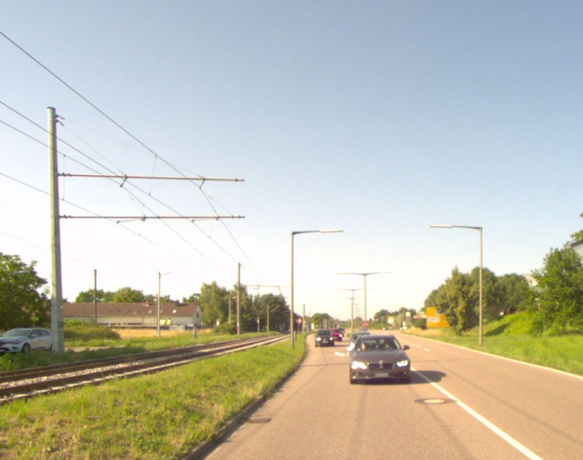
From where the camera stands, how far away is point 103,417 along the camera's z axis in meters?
6.97

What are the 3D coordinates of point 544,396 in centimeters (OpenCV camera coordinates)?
(607, 386, 1043)

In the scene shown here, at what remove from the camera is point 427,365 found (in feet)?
67.5

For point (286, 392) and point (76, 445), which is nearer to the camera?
point (76, 445)

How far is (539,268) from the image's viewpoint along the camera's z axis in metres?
51.6

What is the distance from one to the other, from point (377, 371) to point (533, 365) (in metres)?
8.87

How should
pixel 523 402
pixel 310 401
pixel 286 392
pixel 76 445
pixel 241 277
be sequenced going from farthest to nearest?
pixel 241 277, pixel 286 392, pixel 310 401, pixel 523 402, pixel 76 445

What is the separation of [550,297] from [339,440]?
158 feet

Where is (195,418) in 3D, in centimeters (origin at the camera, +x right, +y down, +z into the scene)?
(-155, 312, 802)

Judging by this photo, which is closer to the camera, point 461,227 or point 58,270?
point 58,270

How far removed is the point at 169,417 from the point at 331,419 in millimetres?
2944

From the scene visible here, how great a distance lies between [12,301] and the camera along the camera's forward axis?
1882 inches

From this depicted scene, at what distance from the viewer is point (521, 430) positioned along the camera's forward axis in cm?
708

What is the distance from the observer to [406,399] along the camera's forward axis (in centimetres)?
1089

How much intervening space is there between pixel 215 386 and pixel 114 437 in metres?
5.15

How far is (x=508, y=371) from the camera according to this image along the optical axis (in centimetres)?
1618

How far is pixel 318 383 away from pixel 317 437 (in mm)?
8128

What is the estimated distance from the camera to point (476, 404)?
981 centimetres

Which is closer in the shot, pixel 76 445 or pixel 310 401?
pixel 76 445

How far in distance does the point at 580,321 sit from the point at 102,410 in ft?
161

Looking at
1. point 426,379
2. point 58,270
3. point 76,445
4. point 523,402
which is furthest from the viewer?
point 58,270

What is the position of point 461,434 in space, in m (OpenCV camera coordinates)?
(2.71, 3.18, 7.00)

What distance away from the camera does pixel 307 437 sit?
7.50m
